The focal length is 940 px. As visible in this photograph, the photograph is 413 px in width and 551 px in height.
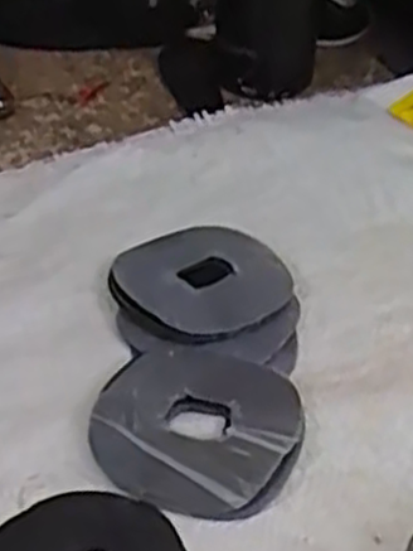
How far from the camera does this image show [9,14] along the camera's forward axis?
654 mm

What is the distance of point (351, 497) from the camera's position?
37.4 centimetres

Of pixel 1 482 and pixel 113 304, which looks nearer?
pixel 1 482

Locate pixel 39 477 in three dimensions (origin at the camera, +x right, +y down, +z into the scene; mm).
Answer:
(-67, 81, 372)

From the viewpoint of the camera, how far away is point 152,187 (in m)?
0.534

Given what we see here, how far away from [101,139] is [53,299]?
0.145m

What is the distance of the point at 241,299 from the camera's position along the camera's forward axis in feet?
1.480

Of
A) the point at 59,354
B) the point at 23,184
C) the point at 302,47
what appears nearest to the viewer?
the point at 59,354

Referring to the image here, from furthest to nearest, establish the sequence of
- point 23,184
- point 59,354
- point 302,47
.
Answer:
point 302,47 > point 23,184 > point 59,354

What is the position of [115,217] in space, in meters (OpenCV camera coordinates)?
(-0.049, -0.031, 0.513)

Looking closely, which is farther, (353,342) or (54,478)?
(353,342)

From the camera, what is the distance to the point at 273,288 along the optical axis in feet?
1.518

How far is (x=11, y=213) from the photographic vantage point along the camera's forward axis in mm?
513

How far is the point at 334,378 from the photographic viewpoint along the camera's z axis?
0.424 metres

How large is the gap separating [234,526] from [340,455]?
0.186 feet

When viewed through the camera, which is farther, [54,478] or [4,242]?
[4,242]

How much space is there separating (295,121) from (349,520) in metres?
0.292

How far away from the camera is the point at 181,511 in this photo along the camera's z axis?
0.365 m

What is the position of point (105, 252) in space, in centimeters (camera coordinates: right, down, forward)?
(-5.2, -1.1, 48.4)

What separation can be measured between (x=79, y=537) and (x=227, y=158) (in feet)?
0.869

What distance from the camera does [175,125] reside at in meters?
0.575

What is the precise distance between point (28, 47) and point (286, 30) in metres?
0.182

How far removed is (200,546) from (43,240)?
204mm
